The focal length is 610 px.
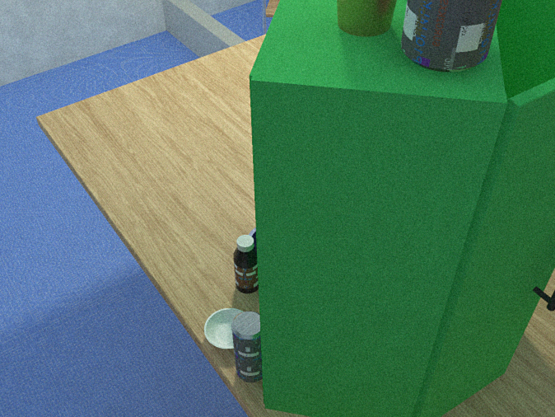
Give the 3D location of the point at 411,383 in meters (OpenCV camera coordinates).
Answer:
(0.185, 0.242, 0.847)

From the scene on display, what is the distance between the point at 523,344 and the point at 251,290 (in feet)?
1.594

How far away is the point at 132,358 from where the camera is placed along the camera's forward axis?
1905 mm

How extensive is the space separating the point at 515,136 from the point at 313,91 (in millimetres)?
185

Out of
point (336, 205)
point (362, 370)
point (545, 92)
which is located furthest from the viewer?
point (362, 370)

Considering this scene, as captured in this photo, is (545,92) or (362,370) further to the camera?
(362,370)

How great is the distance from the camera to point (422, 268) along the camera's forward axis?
685 mm

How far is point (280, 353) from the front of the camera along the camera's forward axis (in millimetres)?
859

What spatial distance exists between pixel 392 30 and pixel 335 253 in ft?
0.812

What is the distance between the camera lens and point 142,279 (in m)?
2.138

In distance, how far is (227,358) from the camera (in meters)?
1.044

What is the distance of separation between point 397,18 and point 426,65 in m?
0.105

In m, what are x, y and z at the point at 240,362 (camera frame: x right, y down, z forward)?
(-0.060, 0.246, 0.971)

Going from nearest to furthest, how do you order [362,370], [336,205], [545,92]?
[545,92]
[336,205]
[362,370]

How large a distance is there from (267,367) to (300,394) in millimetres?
78

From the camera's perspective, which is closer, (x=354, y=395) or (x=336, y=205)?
(x=336, y=205)

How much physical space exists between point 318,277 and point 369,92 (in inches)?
10.38

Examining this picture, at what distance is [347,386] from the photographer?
884mm

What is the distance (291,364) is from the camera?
872 mm

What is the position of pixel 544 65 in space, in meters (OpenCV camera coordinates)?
(0.358, -0.191, 0.830)

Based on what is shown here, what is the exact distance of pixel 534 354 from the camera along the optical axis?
1048 millimetres

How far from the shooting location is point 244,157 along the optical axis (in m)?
1.437
